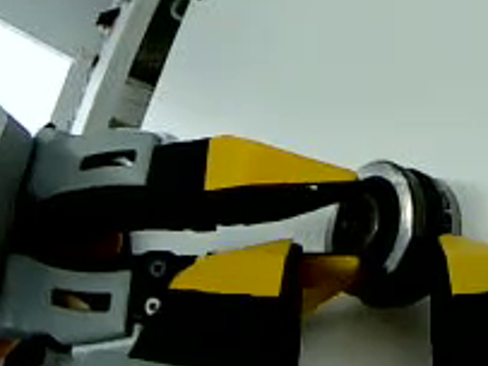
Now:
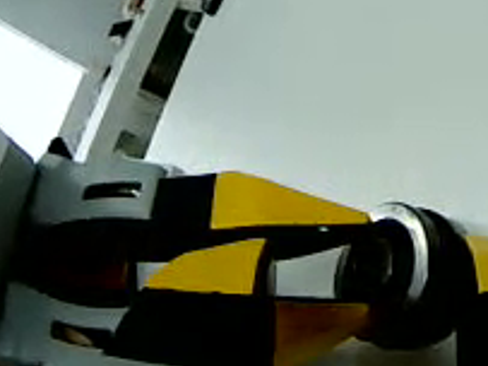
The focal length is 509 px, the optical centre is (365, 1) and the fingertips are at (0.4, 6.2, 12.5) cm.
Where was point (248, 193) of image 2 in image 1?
[241, 155]
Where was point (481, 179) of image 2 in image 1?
[472, 152]
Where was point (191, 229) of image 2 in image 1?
[186, 193]
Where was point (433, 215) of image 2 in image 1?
[419, 174]
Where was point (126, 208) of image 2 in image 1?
[122, 175]
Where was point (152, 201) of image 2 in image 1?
[148, 167]
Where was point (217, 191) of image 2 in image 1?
[210, 155]
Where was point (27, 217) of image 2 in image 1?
[26, 190]
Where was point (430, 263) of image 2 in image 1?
[414, 220]
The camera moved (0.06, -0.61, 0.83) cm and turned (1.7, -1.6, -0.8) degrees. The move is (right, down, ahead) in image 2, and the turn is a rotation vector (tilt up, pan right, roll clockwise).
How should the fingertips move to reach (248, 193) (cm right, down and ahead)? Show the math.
Match in image 1: (241, 155)
Lens distortion: too large to triangulate
Estimated depth ~ 13.7 cm
Right of the camera ~ -3.4 cm
Down from the camera ~ 5.5 cm
From the fingertips = (right, down, depth) - fingertips = (-3.4, 5.5, 13.7) - (0.4, 6.2, 12.5) = (-3.8, -0.7, 1.2) cm
Is that point where the fingertips would close? maybe
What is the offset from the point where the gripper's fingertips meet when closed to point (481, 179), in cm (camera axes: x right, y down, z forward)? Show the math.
Match in image 1: (472, 152)
Lens distortion: too large to triangulate
Estimated depth ~ 13.9 cm
Right of the camera ~ 3.4 cm
Down from the camera ~ 5.2 cm
From the fingertips = (right, down, depth) - fingertips = (3.4, 5.2, 13.9) - (0.4, 6.2, 12.5) = (3.0, -1.0, 1.4) cm
Is that point where the fingertips would close? maybe
